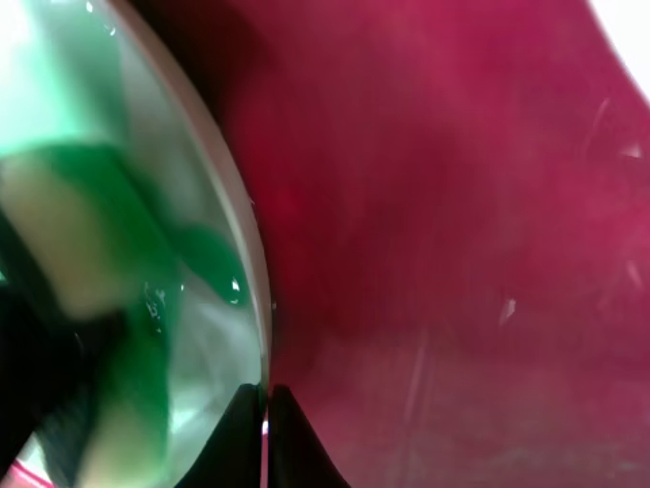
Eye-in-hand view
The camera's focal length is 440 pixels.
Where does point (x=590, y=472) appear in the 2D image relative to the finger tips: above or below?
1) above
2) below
2)
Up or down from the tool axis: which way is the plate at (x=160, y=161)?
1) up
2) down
1)
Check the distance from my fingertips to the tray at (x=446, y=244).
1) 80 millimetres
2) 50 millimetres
2)
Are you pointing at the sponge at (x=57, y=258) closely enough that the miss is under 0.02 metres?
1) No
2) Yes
1)
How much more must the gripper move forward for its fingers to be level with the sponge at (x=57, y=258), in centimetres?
1.7 centimetres
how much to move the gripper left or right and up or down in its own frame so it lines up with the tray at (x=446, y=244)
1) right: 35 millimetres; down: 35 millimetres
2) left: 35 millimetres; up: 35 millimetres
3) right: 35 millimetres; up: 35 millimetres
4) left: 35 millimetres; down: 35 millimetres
3)
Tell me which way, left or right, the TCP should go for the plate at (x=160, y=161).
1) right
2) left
2)
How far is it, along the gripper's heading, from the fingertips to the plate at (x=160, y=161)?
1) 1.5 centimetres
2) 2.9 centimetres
2)
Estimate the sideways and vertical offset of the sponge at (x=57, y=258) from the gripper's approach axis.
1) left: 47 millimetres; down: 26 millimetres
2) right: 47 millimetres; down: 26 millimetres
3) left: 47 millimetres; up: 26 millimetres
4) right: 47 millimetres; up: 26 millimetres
3)
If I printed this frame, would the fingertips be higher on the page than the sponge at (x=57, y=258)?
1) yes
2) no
2)
